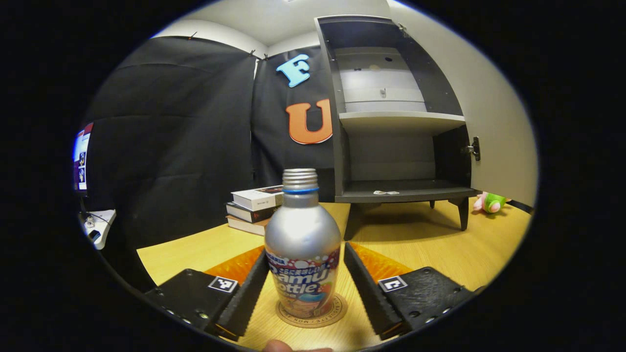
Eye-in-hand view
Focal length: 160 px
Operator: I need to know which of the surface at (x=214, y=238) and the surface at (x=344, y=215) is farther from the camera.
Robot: The surface at (x=344, y=215) lies farther out.
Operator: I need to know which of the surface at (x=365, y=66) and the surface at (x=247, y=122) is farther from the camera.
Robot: The surface at (x=247, y=122) lies farther out.
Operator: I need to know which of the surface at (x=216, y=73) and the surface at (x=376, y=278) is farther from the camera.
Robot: The surface at (x=216, y=73) lies farther out.
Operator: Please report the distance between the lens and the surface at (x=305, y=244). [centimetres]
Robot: It's about 8.7 centimetres away.
